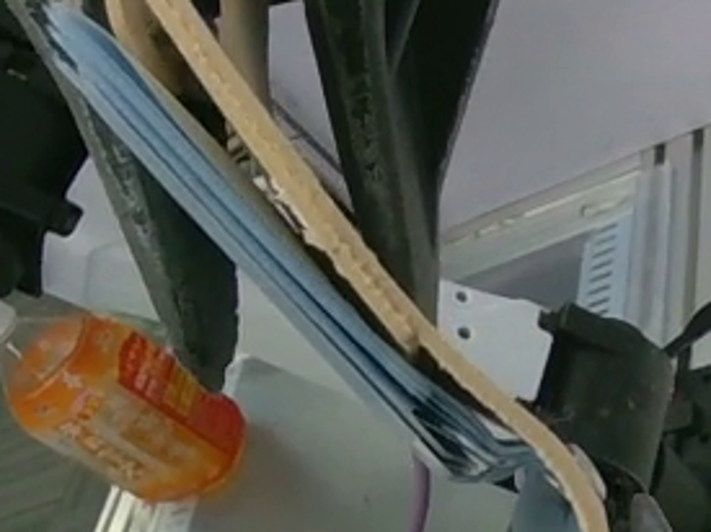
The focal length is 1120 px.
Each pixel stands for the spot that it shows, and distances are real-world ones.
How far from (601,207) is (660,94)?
87 millimetres

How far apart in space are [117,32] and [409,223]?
44mm

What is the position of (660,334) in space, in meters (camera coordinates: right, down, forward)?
(0.182, 0.040, 0.650)

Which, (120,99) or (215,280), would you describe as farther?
(215,280)

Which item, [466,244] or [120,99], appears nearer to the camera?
[120,99]

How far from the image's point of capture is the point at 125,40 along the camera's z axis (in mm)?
147

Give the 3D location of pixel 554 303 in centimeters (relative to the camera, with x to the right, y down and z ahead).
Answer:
(13.3, 2.4, 74.0)

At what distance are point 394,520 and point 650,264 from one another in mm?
230

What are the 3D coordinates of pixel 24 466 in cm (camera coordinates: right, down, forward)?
(-83.1, 52.8, 310.4)

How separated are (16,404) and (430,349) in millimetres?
758

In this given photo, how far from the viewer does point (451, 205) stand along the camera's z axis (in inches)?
34.33

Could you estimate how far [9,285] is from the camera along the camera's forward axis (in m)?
0.45

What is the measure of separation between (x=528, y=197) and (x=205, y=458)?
12.04 inches

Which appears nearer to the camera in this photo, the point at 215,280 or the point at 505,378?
the point at 215,280

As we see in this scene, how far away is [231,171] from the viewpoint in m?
0.14

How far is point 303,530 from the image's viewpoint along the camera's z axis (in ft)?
2.52

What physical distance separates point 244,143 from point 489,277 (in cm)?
69.0

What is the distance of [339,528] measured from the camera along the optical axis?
741 millimetres

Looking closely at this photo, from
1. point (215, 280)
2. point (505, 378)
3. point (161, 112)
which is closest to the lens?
point (161, 112)

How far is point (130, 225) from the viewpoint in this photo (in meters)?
0.16

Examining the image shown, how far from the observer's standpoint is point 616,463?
448mm

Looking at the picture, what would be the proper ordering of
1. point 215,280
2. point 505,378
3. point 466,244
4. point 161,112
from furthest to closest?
point 466,244
point 505,378
point 215,280
point 161,112

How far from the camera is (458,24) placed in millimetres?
200
